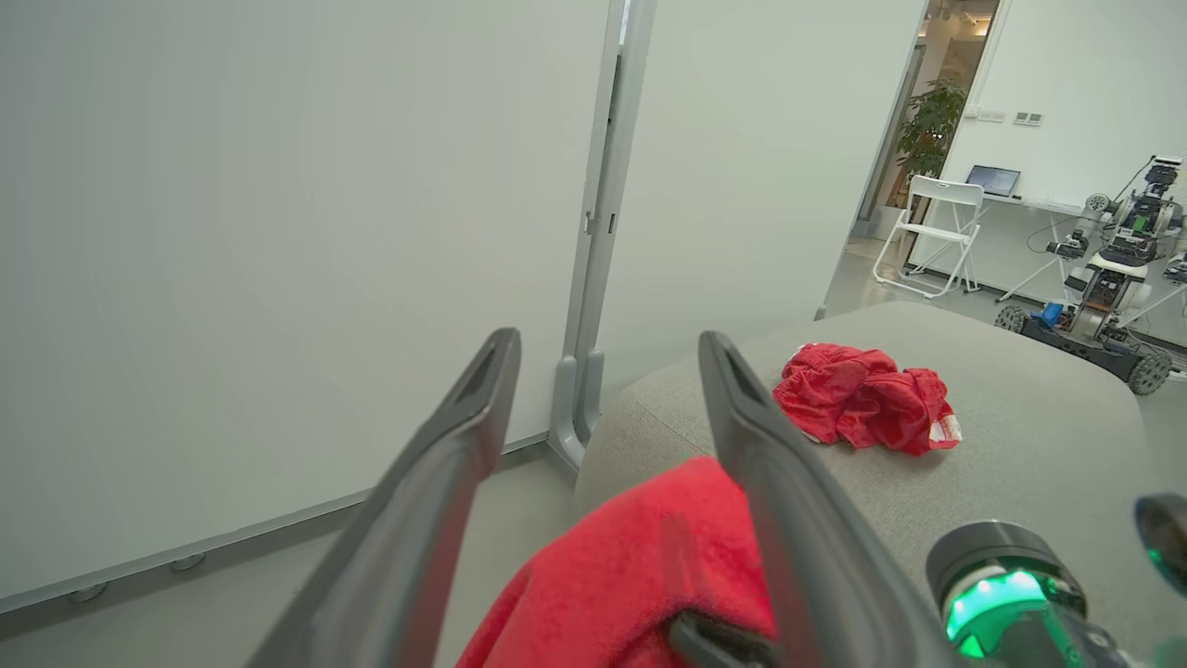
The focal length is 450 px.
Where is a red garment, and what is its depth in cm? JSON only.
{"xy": [863, 402], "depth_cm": 46.4}
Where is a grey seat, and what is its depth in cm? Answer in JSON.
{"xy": [1049, 469], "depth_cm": 48.2}
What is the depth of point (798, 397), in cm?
48.4
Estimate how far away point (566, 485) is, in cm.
89.5
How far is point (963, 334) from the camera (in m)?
0.910
